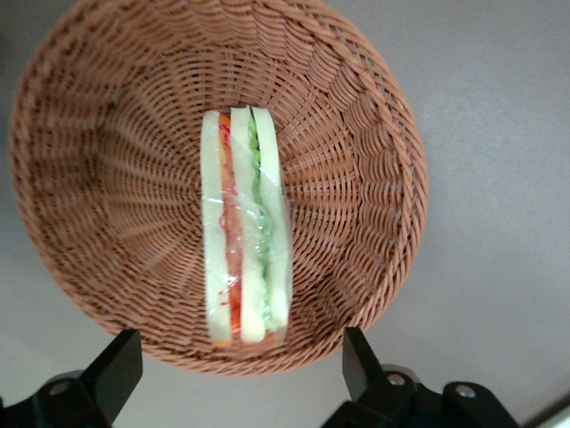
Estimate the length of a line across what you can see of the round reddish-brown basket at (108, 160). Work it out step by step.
True size: about 28.8 cm
Opposite edges: (14, 187), (427, 187)
Apparent size = 427 - 14 = 413 px
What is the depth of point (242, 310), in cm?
18.7
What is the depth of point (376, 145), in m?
0.232
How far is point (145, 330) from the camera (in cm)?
29.6
